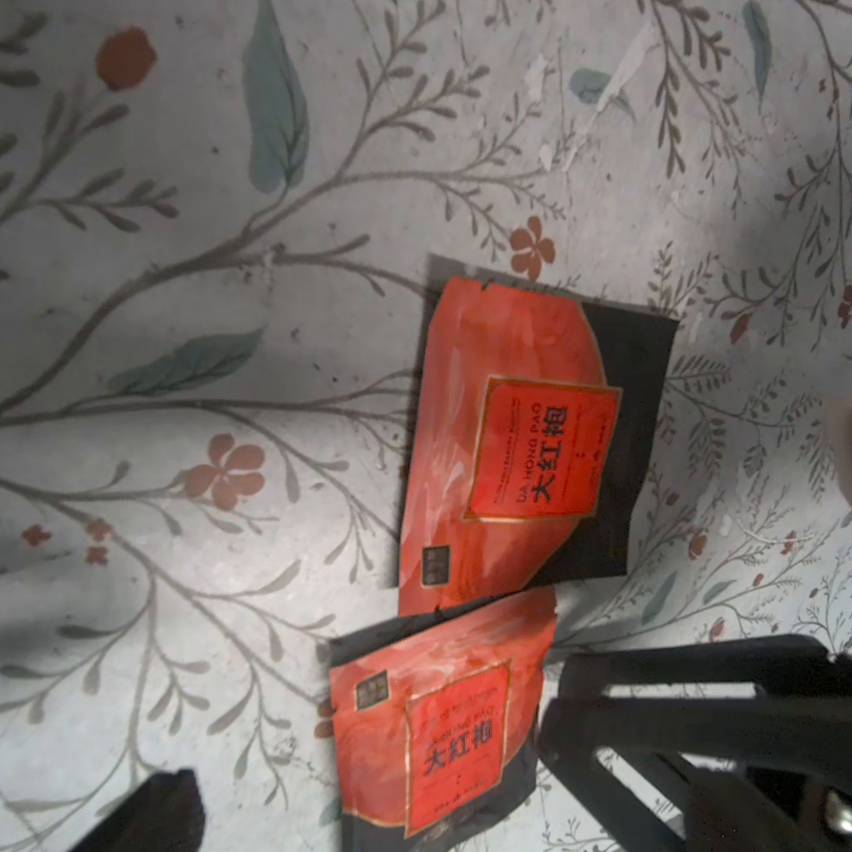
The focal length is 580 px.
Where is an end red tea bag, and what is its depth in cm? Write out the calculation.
Location: (543, 373)
Edges: (504, 593), (558, 297)
Size in pixels = √((558 - 504)² + (593 - 297)²) = 301 px
Physical size ≈ 7.9 cm
Depth = focal length × physical size / size in pixels = 580 × 7.9 / 301 = 15.2 cm
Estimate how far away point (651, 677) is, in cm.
18.5
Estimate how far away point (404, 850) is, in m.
0.18
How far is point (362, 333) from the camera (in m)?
0.13
